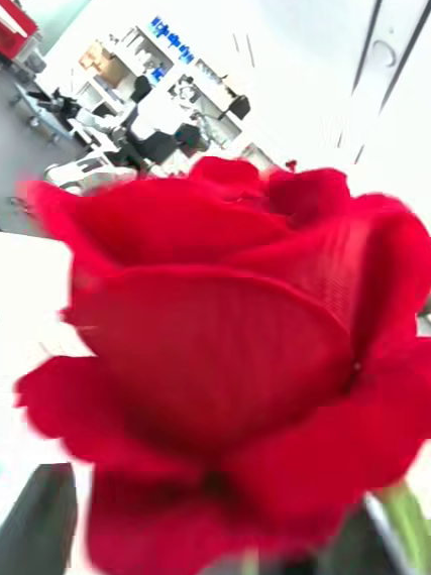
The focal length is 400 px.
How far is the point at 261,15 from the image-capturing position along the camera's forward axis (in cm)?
445.4

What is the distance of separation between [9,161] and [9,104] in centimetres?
187.0

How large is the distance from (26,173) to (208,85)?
336.4cm

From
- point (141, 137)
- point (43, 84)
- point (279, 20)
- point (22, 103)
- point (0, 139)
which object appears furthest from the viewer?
point (43, 84)

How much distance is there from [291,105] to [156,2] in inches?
98.60

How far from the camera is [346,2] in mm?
3265

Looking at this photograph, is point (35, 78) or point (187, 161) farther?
point (35, 78)

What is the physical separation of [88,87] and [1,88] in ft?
4.283

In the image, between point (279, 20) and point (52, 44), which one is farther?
point (52, 44)

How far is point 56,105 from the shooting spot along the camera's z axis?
70.33 inches

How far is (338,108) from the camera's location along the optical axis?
15.717 feet

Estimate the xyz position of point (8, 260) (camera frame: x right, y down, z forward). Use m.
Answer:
(-0.347, -0.045, 0.650)

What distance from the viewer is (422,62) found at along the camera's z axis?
3.103 m

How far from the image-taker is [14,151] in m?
3.548

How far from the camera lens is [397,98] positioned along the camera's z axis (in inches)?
147.37

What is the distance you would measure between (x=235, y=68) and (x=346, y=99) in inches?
78.09

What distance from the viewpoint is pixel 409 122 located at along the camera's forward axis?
3914 millimetres

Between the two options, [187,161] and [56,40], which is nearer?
[187,161]

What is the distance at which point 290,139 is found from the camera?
567.6 centimetres

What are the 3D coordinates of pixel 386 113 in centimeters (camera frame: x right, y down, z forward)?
(176.8, -181.0, 408.9)

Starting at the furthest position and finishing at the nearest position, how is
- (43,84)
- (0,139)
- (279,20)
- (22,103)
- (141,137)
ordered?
(43,84)
(22,103)
(279,20)
(0,139)
(141,137)

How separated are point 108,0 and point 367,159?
14.571 ft

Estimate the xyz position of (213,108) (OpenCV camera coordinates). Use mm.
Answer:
(-30, -2622, 5704)
